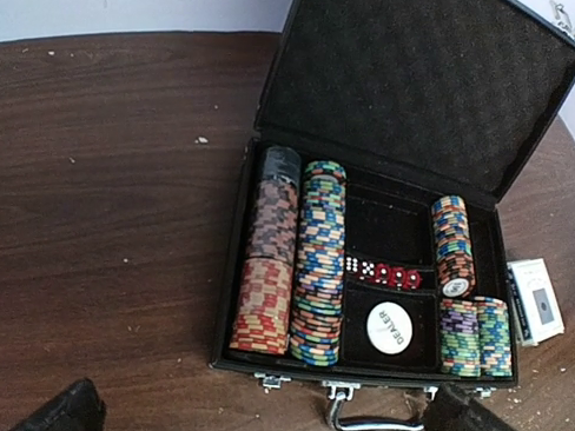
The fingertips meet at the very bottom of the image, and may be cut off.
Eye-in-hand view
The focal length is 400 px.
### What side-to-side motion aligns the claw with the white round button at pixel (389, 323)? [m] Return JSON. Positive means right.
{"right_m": 0.112}

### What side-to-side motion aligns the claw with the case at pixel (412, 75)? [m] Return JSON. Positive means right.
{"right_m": 0.135}

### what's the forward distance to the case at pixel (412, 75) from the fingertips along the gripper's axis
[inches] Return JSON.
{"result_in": 11.3}

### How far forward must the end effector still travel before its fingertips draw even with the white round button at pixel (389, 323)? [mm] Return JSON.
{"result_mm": 195}

